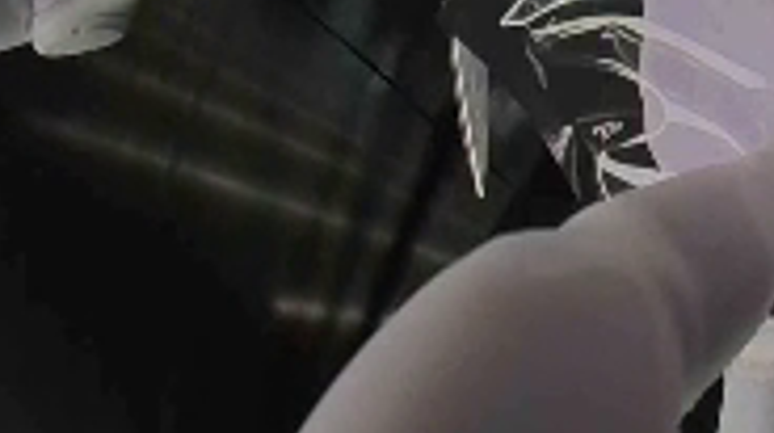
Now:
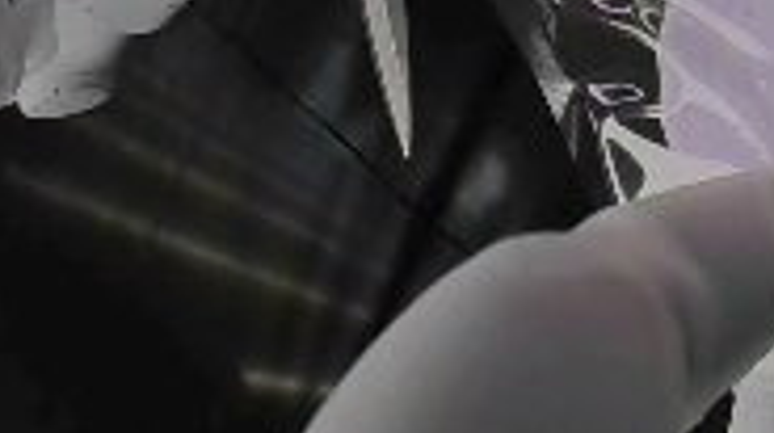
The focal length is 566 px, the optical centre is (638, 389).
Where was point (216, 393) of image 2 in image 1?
[242, 320]
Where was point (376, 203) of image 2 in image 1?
[396, 122]
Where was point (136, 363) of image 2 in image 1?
[162, 295]
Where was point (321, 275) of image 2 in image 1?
[343, 199]
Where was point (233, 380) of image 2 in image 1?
[264, 307]
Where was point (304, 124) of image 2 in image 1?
[325, 44]
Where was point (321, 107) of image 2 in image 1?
[343, 27]
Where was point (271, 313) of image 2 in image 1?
[294, 237]
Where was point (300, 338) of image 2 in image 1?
[323, 263]
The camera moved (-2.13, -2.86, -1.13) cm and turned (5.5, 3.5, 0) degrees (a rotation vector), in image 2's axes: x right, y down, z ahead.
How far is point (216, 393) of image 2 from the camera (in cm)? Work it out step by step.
In image 1: (242, 320)
Lens distortion: too large to triangulate
Estimated depth ≈ 102.1 cm
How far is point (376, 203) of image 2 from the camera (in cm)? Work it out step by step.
In image 1: (396, 122)
Lens distortion: too large to triangulate
Estimated depth ≈ 104.7 cm
